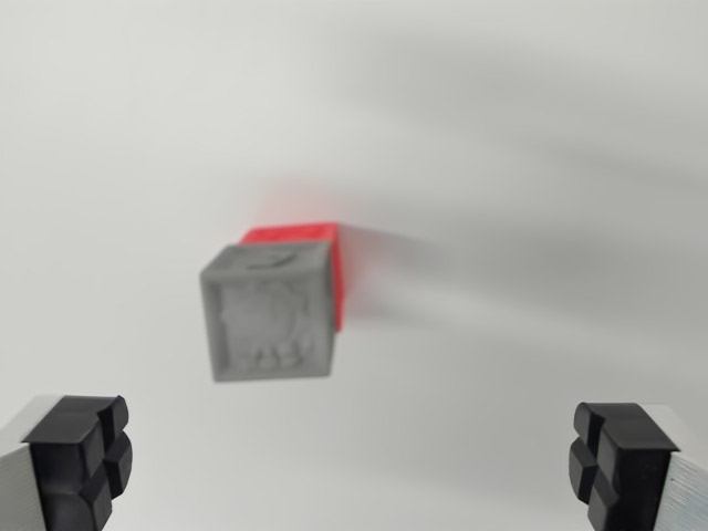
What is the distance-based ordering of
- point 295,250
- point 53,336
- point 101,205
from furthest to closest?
1. point 53,336
2. point 101,205
3. point 295,250

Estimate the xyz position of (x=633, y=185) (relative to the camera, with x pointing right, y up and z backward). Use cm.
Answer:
(16.2, 4.9, -33.8)

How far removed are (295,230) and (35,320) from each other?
180 mm

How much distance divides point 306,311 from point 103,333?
184 millimetres

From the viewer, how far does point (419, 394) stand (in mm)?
376

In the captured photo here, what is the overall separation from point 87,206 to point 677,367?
0.39 meters

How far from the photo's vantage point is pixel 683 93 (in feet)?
1.06

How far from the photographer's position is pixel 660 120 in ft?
1.07

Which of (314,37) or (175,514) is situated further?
(175,514)

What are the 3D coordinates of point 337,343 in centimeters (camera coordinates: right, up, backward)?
(-1.6, -5.0, -36.6)

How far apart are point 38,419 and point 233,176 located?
0.25 meters

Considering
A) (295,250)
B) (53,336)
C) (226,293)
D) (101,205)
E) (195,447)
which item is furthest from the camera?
(195,447)

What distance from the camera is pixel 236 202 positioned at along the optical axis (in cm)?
33.9

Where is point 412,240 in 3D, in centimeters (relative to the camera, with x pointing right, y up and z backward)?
(3.0, 1.7, -34.6)

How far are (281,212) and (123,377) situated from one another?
154 millimetres

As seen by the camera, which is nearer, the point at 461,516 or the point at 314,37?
the point at 314,37

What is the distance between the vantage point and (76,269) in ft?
1.15

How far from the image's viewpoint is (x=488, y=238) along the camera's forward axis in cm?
34.6

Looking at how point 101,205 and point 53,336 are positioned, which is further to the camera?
point 53,336

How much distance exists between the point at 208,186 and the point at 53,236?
0.331 ft

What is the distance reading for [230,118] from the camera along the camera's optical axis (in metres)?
0.33

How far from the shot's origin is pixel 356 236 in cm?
34.5

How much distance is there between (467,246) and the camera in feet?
1.14
